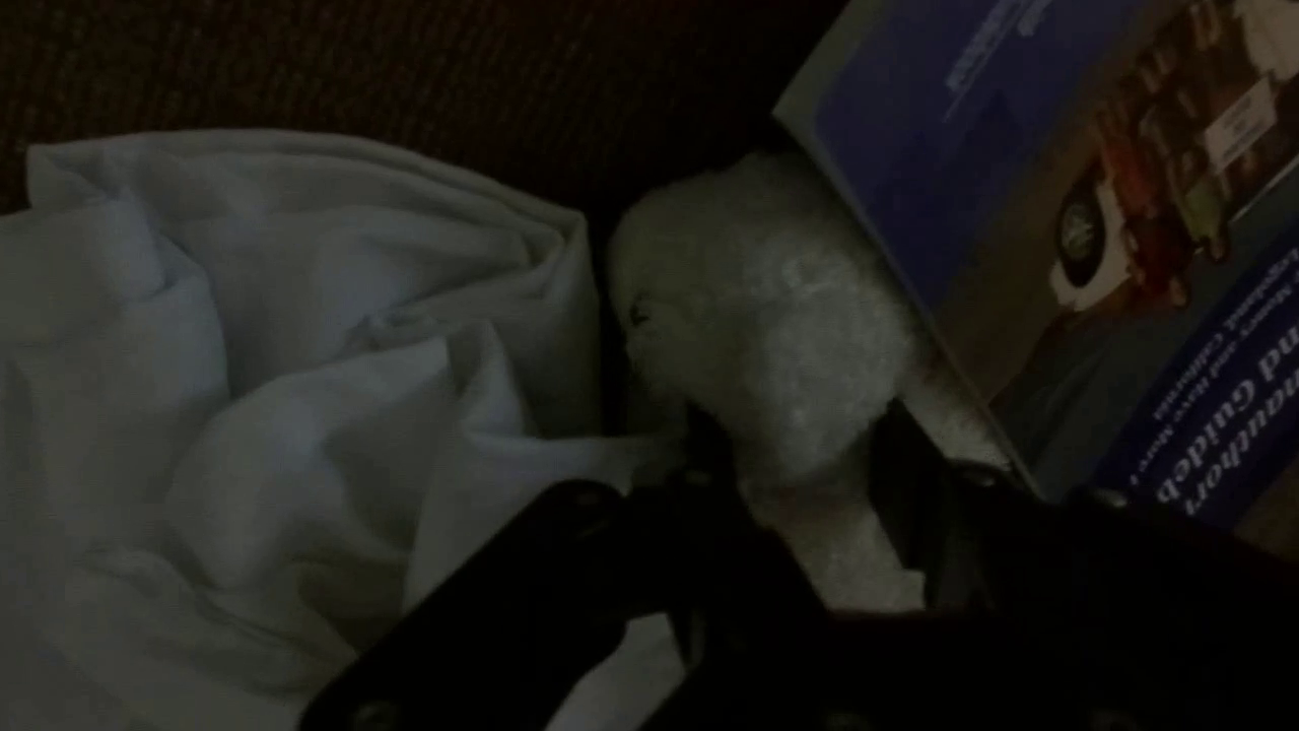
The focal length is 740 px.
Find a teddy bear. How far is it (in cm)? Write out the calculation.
Pixel: (781, 304)
Edge pixels: (731, 439), (912, 311)
Size in pixels = √((912 - 731)² + (439 - 311)²) = 222 px
True size ≈ 4.4 cm
Distance = focal length × true size / size in pixels = 740 × 4.4 / 222 = 14.7 cm
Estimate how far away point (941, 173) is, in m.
0.142
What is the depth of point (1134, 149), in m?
0.174
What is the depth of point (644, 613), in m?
0.123
